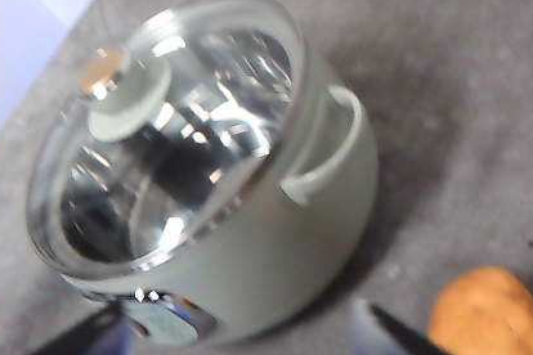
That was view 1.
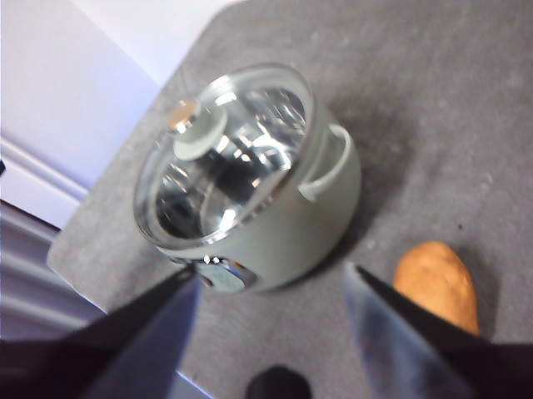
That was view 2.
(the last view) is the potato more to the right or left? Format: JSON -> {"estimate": "right"}
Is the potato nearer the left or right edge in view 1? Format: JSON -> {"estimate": "right"}
